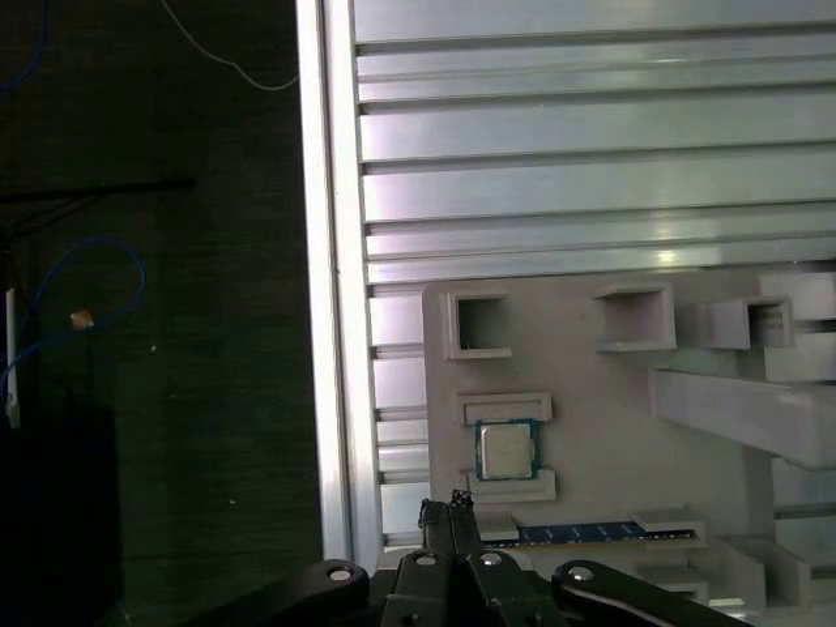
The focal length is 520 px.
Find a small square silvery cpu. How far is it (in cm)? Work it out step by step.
Pixel: (506, 444)
Edges: (475, 451), (535, 448)
Size in the image = sqrt((535 - 475)^2 + (451 - 448)^2) = 60 px
True size ≈ 3.6 cm
Depth = focal length * true size / size in the image = 520 * 3.6 / 60 = 31.2 cm
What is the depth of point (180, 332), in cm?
117.5
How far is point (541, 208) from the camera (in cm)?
33.7
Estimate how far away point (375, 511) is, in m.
0.329
